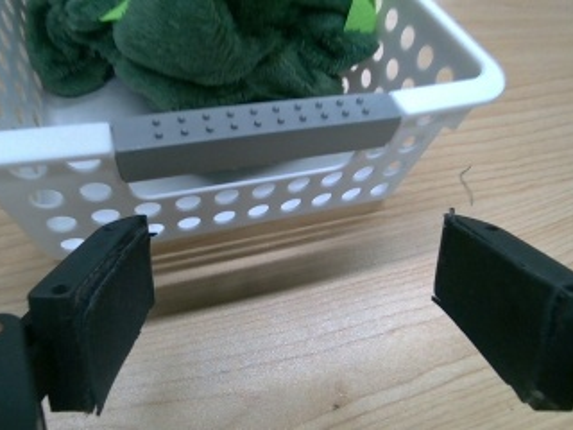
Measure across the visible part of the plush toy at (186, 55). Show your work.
Actual span: about 15.9 cm
Edge pixels: (29, 55), (371, 55)
Span in pixels = 371 - 29 = 342 px
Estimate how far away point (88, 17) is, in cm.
15.9
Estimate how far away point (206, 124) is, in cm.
10.0
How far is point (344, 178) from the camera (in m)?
0.152
